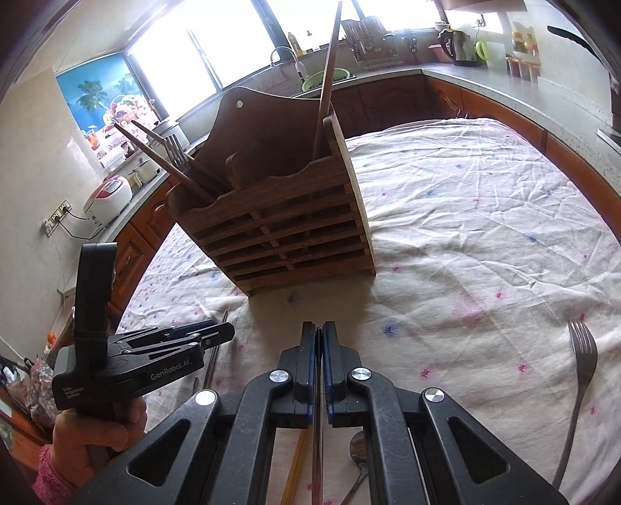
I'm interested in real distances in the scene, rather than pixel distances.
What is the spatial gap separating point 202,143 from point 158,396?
148.8cm

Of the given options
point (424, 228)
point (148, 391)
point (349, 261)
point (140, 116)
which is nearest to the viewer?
point (148, 391)

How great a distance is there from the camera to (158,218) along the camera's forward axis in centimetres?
100.5

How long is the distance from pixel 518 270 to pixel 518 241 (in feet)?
0.116

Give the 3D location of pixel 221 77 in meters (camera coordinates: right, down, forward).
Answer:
(-0.799, -1.613, 1.439)

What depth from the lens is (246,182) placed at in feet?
0.495

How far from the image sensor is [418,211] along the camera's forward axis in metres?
0.237

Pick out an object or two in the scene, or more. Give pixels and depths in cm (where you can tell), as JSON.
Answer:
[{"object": "spoon", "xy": [359, 451], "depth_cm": 10.9}, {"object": "rice cooker", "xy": [109, 194]}, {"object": "thin metal utensil handle", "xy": [317, 447]}, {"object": "yellow chopstick", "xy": [297, 466], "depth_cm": 12.2}, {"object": "kettle", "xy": [458, 45]}, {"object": "fork", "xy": [177, 154], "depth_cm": 17.4}]

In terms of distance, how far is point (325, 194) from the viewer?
154mm

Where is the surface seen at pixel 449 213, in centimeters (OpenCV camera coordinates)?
(14.0, -5.6, 21.8)

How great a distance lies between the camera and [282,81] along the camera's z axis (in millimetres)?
1318

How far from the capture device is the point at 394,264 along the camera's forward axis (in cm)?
20.6

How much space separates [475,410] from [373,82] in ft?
4.201

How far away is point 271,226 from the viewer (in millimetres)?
176

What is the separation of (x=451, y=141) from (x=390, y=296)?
30.8 cm

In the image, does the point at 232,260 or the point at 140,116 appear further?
the point at 140,116

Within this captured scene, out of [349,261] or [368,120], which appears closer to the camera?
[349,261]

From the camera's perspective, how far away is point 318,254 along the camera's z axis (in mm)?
194
